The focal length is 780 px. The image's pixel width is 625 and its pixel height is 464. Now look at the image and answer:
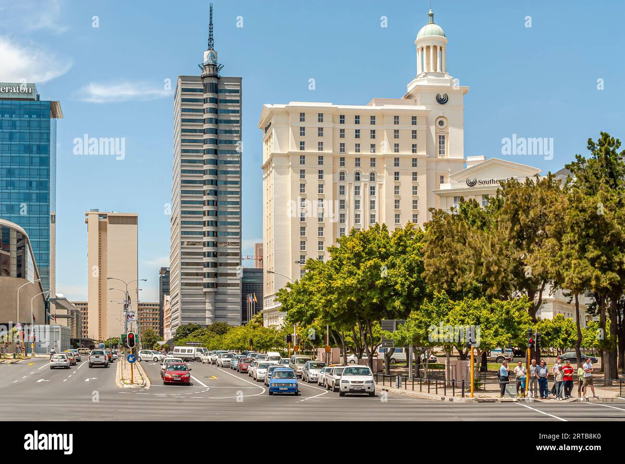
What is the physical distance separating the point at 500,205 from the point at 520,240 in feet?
18.2

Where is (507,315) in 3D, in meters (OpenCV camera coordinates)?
(11.89, 5.10, 47.47)

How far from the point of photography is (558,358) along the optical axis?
4019cm

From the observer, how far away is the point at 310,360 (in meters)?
63.8

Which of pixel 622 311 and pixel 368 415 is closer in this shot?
pixel 368 415

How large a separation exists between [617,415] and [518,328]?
759 inches

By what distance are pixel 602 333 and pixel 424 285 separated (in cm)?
1300

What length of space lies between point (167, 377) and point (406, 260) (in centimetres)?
1974

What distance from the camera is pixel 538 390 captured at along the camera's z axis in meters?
44.0

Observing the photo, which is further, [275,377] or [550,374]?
[550,374]

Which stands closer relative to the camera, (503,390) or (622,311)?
(503,390)

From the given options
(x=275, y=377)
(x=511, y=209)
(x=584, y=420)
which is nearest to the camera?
(x=584, y=420)

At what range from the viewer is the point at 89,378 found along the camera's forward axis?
188 ft

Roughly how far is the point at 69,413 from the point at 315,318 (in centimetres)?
5143

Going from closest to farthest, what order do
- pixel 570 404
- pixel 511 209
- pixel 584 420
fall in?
pixel 584 420 < pixel 570 404 < pixel 511 209

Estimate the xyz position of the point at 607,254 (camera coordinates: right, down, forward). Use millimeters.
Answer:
(17556, 1359, 46438)

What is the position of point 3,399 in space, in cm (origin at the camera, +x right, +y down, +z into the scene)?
(-1397, 760, 3528)

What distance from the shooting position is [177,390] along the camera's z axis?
43406 mm

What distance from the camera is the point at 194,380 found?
55.2 meters

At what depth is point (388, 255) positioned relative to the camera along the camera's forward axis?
194 ft

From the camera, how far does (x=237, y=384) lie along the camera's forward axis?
169ft

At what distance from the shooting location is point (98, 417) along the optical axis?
26.3m
